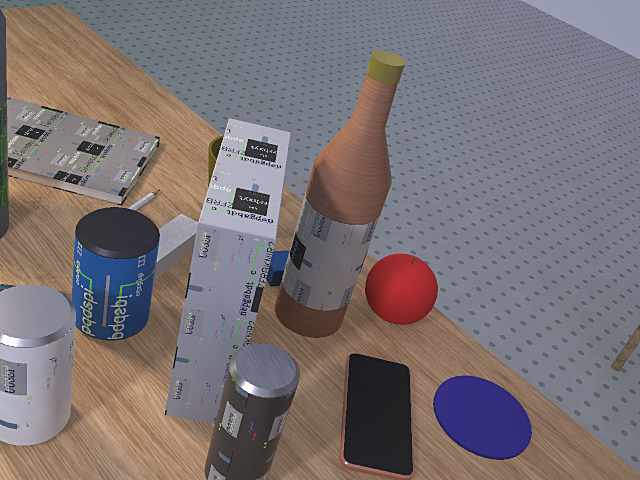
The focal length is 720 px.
Tell me the distance from the viewpoint to pixel (243, 416). Tell me briefly.
The z-distance from the camera to pixel (243, 416) is 52.8 centimeters.
Which one is more distant from the lens: the box located at (228, 265) or the bottle located at (340, 210)? Use a full sentence.
As for the box located at (228, 265) and the bottle located at (340, 210), the farther away is the bottle.
The bottle located at (340, 210) from the box located at (228, 265), distance? Use a full sentence.
The segment joining the bottle located at (340, 210) and the box located at (228, 265) has a length of 16.2 centimeters.
Tell me the distance between the camera and the coaster located at (482, 417). Use a full sentence.
The distance between the lens and the coaster located at (482, 417) is 72.5 centimeters.
distance from camera to pixel (282, 293)? Tell me briefly.
From the lens, pixel (282, 293) is about 75.8 centimeters away.
So which is further, pixel (22, 237) or the can located at (114, 272)? Use a full sentence.
Of pixel (22, 237) and the can located at (114, 272), the one sitting further away is pixel (22, 237).
